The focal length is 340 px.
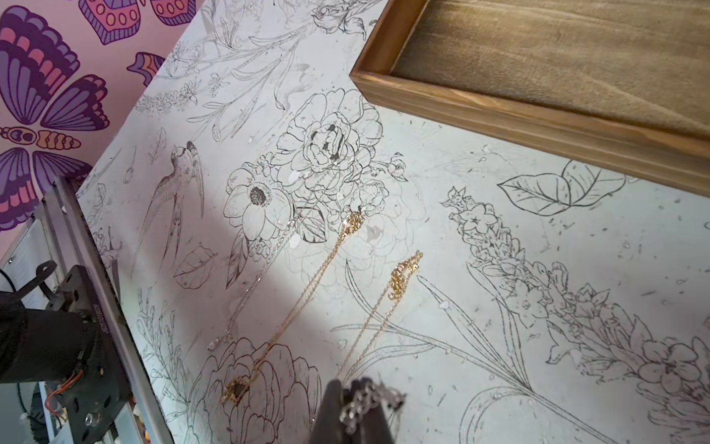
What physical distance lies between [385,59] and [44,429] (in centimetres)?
48.2

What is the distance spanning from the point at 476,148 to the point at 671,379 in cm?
14.9

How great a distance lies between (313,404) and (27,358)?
0.905 feet

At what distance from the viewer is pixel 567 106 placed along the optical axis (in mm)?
212

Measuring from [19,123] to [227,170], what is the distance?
38.2cm

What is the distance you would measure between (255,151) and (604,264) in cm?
29.4

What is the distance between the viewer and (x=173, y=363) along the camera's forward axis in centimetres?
30.8

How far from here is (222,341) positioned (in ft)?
0.947

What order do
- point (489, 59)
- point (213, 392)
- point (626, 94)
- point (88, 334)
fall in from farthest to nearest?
1. point (88, 334)
2. point (213, 392)
3. point (489, 59)
4. point (626, 94)

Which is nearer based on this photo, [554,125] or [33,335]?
[554,125]

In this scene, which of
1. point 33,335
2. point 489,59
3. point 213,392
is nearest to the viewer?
point 489,59

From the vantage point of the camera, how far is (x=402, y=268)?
0.770 ft

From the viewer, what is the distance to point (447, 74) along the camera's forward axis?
0.259 meters

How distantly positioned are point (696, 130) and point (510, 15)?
0.135m

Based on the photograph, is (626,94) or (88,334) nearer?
(626,94)

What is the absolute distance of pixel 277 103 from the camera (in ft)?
1.135

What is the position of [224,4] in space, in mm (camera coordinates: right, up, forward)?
(-182, 282, 456)

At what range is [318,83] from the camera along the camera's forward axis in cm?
32.5

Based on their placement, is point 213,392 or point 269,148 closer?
point 213,392

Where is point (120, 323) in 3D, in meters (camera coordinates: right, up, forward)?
(-0.253, -0.101, 0.366)

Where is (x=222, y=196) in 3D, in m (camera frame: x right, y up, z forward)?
(-0.136, 0.025, 0.343)

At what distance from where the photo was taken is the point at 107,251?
411 mm

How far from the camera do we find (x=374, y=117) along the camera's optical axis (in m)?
0.283
